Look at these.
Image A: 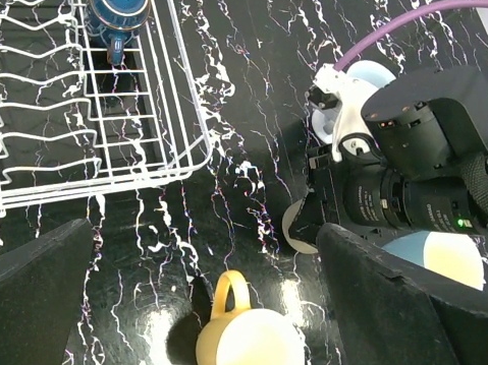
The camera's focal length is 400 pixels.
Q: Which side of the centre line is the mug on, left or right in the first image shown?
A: left
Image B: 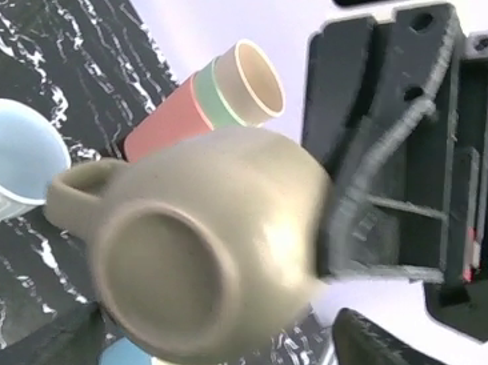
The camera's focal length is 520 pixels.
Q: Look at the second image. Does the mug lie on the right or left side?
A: left
